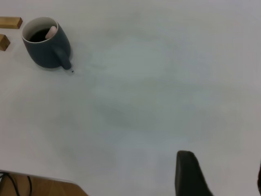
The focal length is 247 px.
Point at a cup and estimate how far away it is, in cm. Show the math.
Position in the image: (47, 49)
Endpoints: (29, 54), (66, 37)
Apparent size = √((66 − 29)² + (54 − 37)²) = 41 px
Physical size ≈ 9.3 cm
Depth = focal length × physical size ÷ apparent size = 247 × 9.3 ÷ 41 = 56.0 cm
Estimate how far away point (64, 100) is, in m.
0.559
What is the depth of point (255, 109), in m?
0.527
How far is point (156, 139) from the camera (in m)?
0.504
